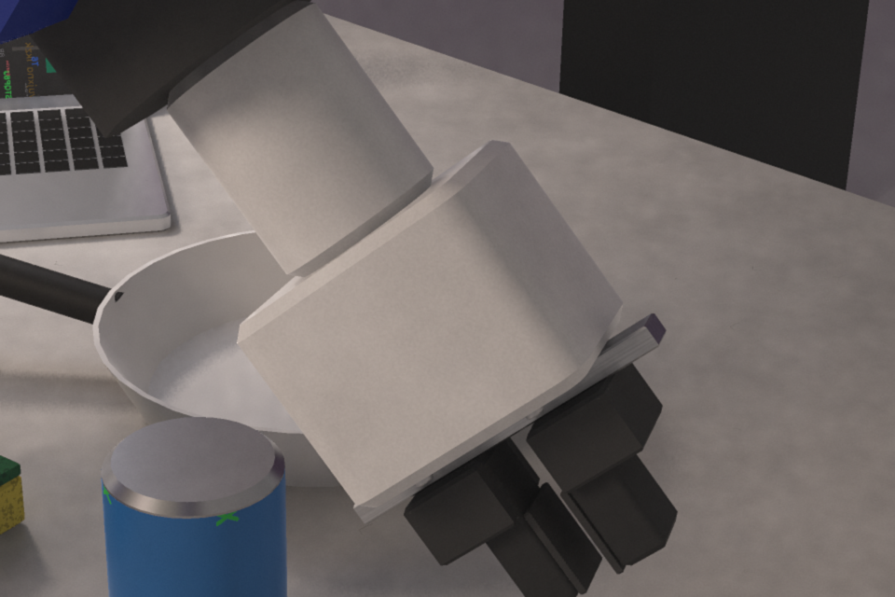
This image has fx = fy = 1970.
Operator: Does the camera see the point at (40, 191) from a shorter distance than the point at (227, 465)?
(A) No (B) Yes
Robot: A
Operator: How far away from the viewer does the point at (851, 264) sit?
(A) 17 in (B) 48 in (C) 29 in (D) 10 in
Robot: B
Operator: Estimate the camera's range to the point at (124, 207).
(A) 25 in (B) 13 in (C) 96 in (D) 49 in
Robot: D
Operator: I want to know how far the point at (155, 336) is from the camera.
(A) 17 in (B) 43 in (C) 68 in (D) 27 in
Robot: B
